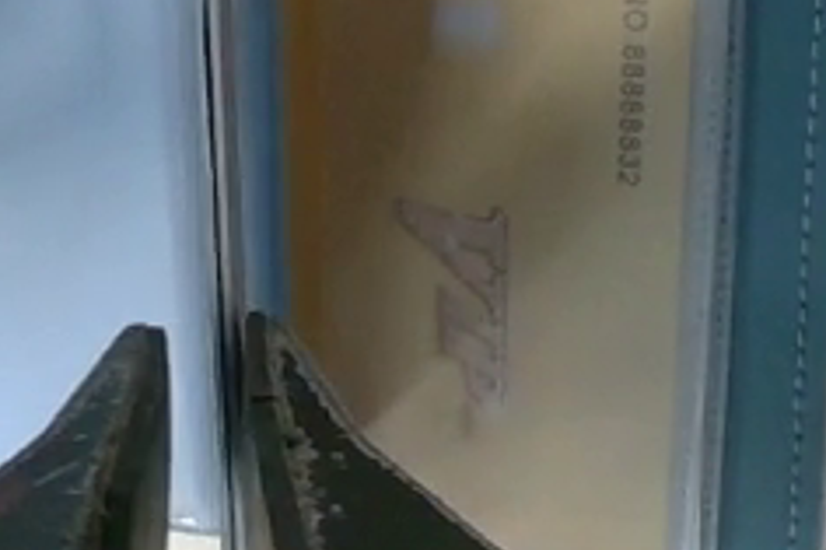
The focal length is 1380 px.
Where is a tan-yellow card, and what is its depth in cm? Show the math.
Position in the image: (488, 92)
Opposite edges: (289, 258), (685, 266)
Span in the image = √((685 - 289)² + (266 - 258)²) = 396 px
Physical span ≈ 5.4 cm
Distance = focal length × physical span / span in the image = 1380 × 5.4 / 396 = 18.8 cm
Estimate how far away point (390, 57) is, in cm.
18.2
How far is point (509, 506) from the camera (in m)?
0.189
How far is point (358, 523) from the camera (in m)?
0.091
